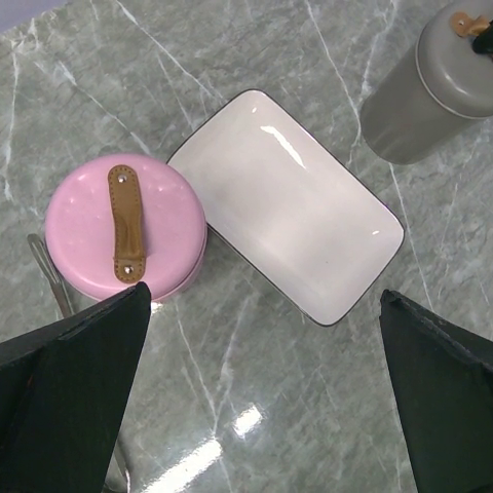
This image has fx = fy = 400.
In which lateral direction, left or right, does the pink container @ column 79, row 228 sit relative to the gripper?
Left.

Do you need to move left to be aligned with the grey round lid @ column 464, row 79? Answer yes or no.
No.

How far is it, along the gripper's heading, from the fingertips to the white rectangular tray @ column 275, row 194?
~25.3 cm.

